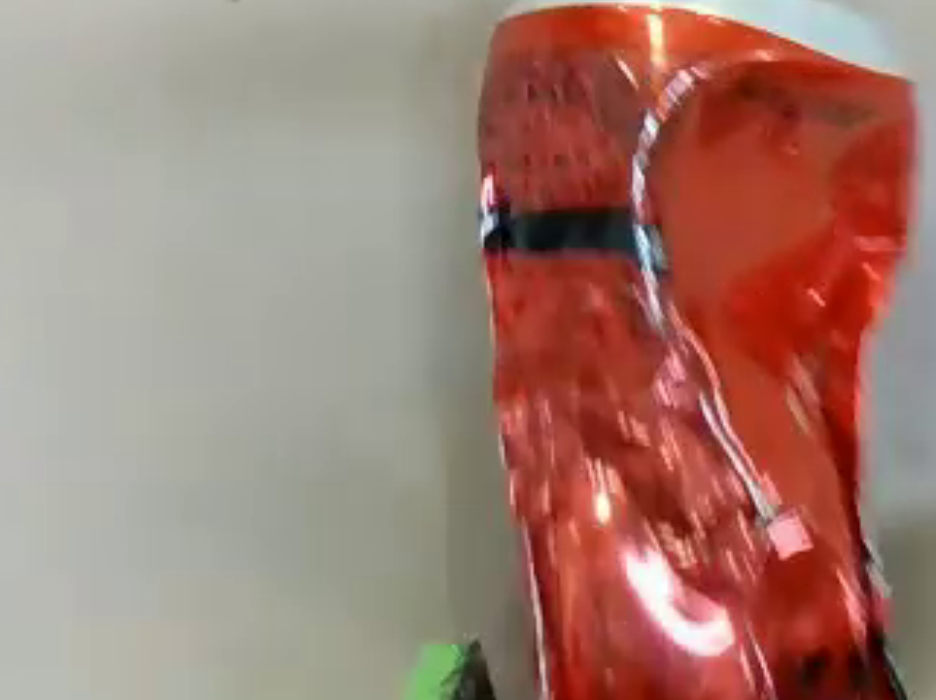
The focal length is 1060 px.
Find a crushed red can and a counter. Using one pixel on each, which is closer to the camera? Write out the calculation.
Crushed red can: pixel (704, 488), depth ~ 12.0 cm
Counter: pixel (30, 226), depth ~ 15.5 cm
Depths: 12.0 < 15.5
Answer: crushed red can
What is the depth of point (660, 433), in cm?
12.0
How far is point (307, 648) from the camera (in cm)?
16.4
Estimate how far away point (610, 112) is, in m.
0.111
